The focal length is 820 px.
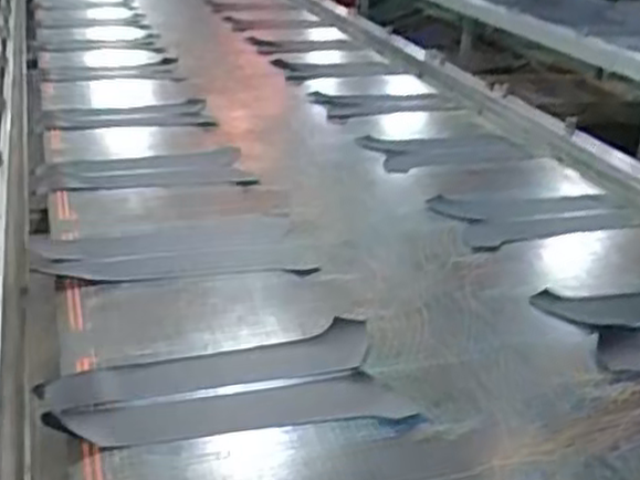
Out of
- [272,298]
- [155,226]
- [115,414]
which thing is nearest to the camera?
[115,414]

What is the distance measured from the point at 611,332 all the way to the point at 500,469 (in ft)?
1.365

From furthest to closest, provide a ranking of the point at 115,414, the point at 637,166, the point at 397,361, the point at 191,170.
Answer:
the point at 637,166 > the point at 191,170 > the point at 397,361 > the point at 115,414

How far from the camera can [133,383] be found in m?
1.022

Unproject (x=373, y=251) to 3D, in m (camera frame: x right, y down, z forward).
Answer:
(0.090, 0.020, 1.383)

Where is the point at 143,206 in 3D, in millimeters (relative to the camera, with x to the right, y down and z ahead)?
(-336, -64, 1556)

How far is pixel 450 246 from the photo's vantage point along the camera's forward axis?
4.735ft

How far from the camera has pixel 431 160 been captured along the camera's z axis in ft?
6.135

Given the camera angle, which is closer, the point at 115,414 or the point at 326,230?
the point at 115,414

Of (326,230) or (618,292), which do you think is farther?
(326,230)

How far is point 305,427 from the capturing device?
957 millimetres

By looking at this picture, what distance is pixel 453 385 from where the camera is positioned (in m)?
1.049

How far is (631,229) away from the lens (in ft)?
5.203

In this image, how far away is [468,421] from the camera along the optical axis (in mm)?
986

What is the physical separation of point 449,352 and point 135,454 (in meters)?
0.445

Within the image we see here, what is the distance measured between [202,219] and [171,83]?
1.098 m

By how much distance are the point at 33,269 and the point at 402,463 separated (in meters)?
0.655

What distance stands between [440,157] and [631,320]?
2.367 ft

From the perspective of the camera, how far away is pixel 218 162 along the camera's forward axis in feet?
5.731

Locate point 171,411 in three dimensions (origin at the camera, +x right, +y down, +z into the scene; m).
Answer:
(-0.176, 0.204, 0.962)

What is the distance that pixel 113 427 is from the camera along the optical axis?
0.925 metres

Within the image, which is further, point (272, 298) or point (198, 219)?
point (198, 219)

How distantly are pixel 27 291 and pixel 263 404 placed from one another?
461mm
